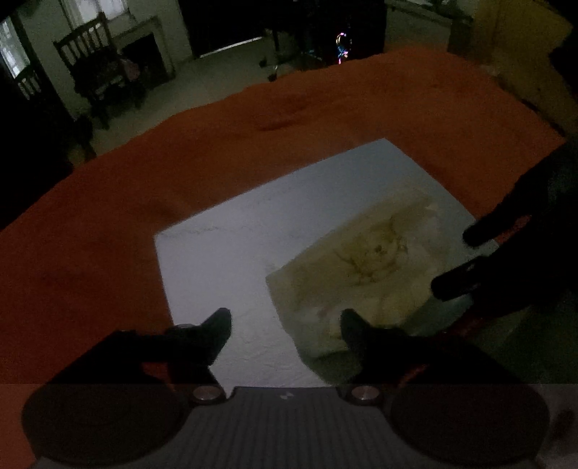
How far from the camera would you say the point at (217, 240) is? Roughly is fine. Estimated at 12 inches.
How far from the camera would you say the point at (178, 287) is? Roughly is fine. It's 11 inches away.
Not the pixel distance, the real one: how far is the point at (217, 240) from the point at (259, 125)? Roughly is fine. Around 11 inches.
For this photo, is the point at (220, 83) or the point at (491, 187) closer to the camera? Going with the point at (491, 187).
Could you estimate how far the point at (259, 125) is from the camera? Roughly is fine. The camera is 18 inches from the point at (259, 125).
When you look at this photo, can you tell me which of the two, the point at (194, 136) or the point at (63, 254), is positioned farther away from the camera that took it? I think the point at (194, 136).
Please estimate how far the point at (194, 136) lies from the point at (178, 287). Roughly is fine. The distance is about 13 inches.
